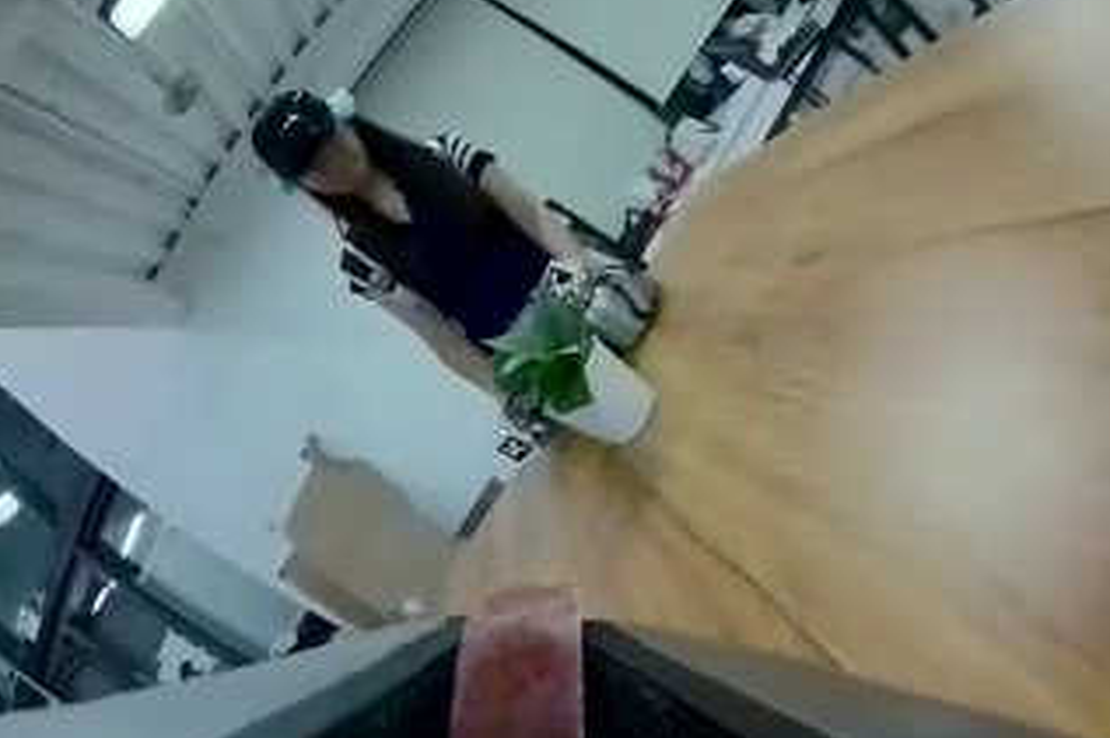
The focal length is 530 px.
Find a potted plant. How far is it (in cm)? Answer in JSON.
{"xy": [558, 369], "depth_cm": 57.8}
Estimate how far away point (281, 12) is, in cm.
256.5
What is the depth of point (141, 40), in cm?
181.4
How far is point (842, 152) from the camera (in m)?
0.538
